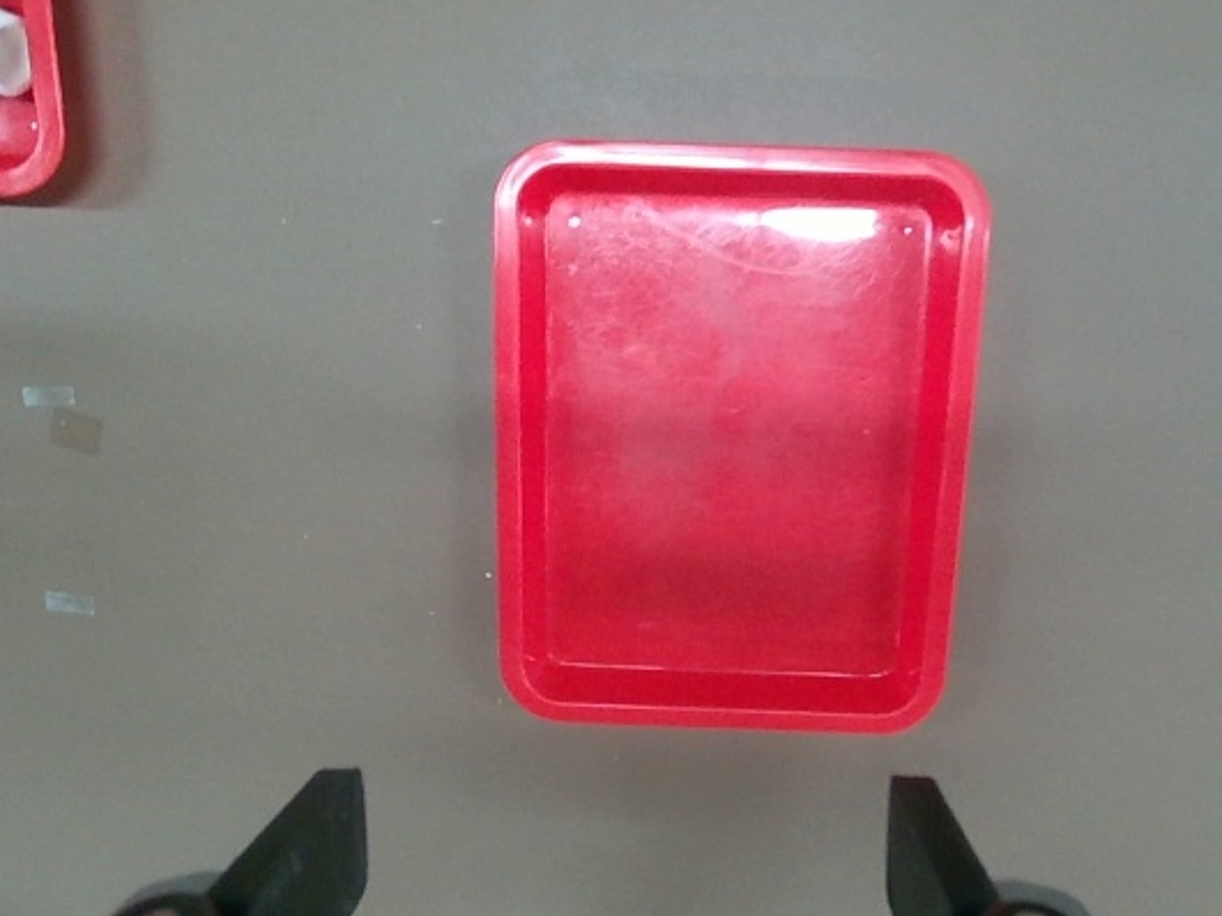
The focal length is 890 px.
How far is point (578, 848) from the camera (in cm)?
58.7
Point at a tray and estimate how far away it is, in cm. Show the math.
Position in the image: (737, 422)
Opposite edges: (725, 728), (744, 148)
Size in pixels = √((744 - 725)² + (728 - 148)²) = 580 px
Physical size ≈ 33.0 cm
Distance from the camera = focal length · physical size / size in pixels = 890 · 33.0 / 580 = 50.6 cm
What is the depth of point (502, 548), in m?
0.52
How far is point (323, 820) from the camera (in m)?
0.13
